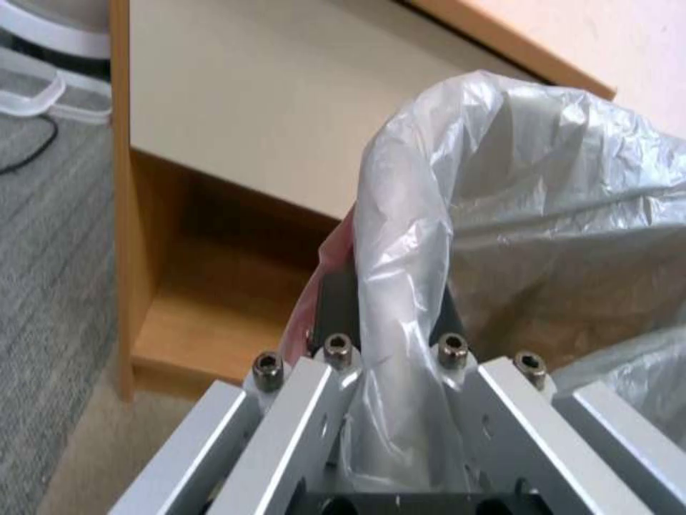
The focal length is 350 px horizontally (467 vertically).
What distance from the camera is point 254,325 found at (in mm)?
494

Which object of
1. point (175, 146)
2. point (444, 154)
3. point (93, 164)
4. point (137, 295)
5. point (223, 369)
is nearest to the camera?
point (444, 154)

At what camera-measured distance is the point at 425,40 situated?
26.0cm

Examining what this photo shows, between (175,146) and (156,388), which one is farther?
(156,388)

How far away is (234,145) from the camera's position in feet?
0.97

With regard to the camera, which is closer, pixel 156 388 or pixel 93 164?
pixel 156 388

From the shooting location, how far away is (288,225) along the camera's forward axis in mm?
662

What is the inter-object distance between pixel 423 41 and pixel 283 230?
43.0cm

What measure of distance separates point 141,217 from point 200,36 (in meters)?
0.17

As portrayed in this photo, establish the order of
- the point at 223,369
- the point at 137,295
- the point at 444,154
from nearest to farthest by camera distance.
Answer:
the point at 444,154 → the point at 137,295 → the point at 223,369

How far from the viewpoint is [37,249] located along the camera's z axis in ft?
1.71

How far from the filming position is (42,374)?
422mm

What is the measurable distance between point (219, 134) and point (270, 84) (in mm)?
55

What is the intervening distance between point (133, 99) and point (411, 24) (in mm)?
216

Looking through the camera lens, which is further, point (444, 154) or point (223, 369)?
point (223, 369)

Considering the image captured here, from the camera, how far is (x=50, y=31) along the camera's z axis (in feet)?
2.46

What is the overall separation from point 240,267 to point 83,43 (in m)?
0.61

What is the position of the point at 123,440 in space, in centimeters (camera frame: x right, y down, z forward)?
(-25.7, 16.3, 40.8)

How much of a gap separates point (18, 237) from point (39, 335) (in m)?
0.15

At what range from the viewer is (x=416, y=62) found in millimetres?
267

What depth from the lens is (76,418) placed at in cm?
40.7

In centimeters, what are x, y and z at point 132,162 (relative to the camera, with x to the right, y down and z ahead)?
(-18.2, -6.1, 30.2)

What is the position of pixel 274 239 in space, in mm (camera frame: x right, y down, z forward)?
(-120, -23, 623)
